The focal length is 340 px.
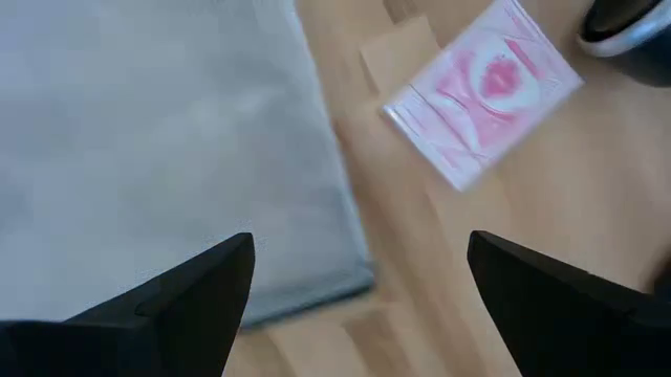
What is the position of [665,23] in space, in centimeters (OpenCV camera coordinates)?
(14.7, -7.4, 15.0)

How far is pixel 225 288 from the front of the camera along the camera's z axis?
8.2 centimetres

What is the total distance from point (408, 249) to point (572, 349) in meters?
0.153

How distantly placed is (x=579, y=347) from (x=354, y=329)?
17.8 cm

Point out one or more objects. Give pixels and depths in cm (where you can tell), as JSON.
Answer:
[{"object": "clear plastic bag", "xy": [157, 147]}, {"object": "pink box", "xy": [482, 94], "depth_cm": 18.7}]

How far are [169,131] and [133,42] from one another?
54 millimetres

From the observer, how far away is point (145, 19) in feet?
0.633

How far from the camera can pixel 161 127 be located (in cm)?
20.0

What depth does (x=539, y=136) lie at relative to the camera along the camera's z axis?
20.9 cm

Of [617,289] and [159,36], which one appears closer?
[617,289]

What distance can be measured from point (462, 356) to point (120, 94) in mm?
277

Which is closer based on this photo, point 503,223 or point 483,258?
point 483,258

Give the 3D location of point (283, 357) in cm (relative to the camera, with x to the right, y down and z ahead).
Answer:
(-3.4, 11.5, 23.0)

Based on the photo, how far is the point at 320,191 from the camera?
0.202m

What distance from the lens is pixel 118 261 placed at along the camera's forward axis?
207mm

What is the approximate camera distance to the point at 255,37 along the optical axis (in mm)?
194

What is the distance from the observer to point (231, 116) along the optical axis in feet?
0.653

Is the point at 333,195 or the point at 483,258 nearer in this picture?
the point at 483,258
